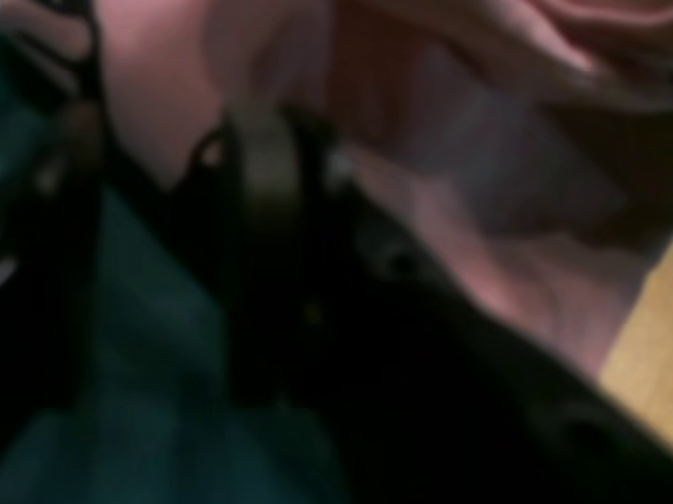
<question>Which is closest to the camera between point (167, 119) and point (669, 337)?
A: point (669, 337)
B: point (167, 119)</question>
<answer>B: point (167, 119)</answer>
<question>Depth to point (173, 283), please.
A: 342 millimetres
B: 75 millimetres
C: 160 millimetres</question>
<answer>C: 160 millimetres</answer>
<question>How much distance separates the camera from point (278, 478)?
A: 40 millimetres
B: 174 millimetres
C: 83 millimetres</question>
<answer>B: 174 millimetres</answer>
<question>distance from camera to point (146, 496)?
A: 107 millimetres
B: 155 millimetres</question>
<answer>B: 155 millimetres</answer>
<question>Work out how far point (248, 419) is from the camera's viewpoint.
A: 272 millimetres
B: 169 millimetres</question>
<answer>B: 169 millimetres</answer>
